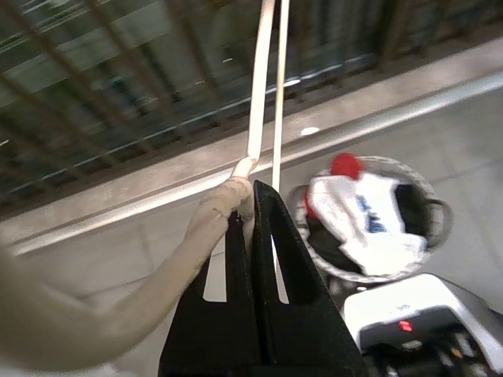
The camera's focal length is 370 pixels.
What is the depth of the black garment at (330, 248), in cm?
102.3
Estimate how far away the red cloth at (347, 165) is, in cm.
99.1
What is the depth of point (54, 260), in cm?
147.1
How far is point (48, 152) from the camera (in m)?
1.134
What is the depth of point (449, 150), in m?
1.239
